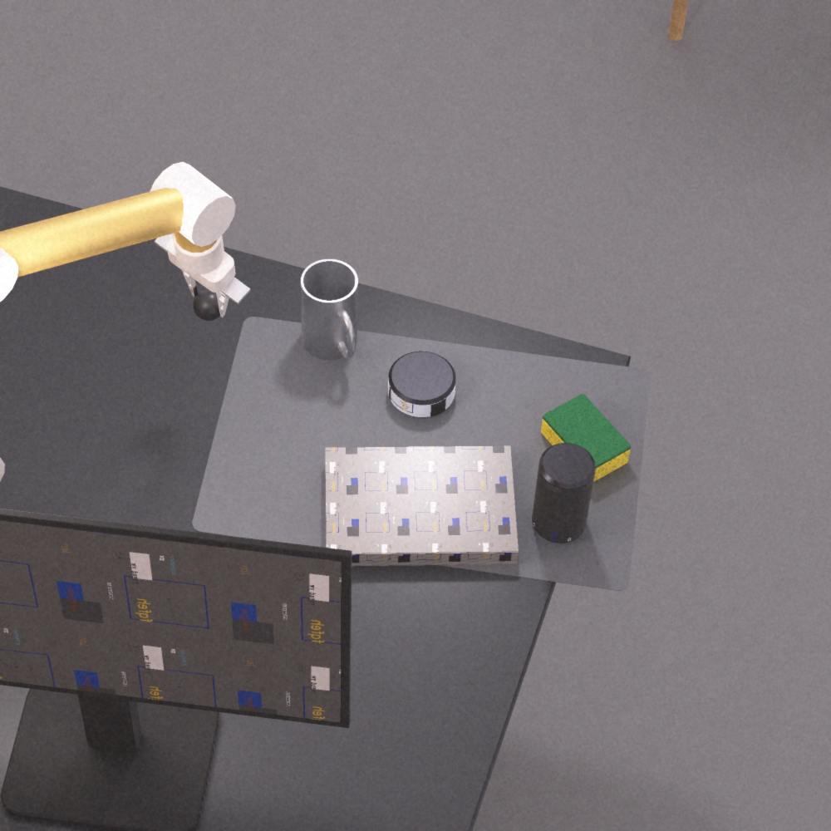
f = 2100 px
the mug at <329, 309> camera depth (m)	2.60
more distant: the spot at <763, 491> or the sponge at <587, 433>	spot at <763, 491>
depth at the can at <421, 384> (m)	2.62
